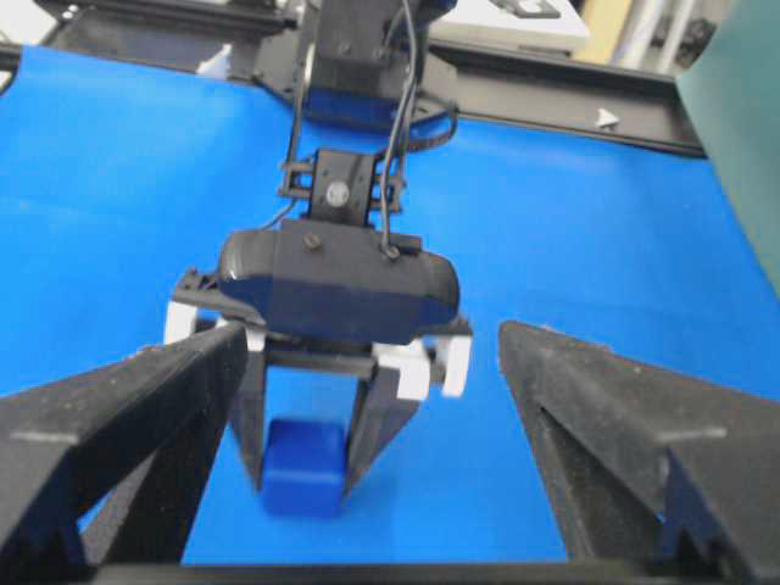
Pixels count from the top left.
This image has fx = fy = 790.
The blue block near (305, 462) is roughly 4 cm across.
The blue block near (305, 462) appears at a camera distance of 38 cm.
